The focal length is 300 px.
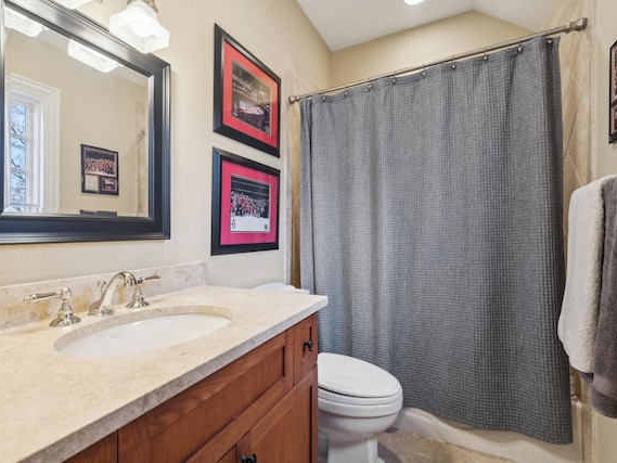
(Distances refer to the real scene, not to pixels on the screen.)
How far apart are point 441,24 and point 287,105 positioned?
1.29 m

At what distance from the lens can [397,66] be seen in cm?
232

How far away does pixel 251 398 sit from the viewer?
701mm

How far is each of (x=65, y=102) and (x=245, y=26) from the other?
106 cm

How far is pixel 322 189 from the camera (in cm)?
187

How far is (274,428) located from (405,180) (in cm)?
135

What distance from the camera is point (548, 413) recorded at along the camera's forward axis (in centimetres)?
136

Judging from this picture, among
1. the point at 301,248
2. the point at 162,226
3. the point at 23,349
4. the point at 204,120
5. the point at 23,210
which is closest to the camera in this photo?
the point at 23,349

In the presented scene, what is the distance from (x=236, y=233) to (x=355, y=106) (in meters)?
1.03

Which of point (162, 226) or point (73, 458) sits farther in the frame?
point (162, 226)

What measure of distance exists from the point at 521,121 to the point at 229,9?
1471 millimetres

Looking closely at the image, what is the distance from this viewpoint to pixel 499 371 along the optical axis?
147 centimetres

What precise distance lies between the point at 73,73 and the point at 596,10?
189 centimetres

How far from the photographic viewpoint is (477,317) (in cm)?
149

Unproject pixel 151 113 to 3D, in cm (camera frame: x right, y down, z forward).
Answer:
(-56, -42, 106)

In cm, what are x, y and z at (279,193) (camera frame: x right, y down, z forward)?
(-18, -23, 184)

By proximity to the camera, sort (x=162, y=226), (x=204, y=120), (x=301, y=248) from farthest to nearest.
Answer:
(x=301, y=248) → (x=204, y=120) → (x=162, y=226)

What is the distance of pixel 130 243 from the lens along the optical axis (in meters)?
1.01

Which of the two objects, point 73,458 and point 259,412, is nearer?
point 73,458

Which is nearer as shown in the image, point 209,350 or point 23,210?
point 209,350

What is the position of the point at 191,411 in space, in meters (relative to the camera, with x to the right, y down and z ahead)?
(-0.21, 0.33, 0.54)

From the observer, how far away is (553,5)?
1.69 metres

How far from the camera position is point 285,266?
1.91 metres
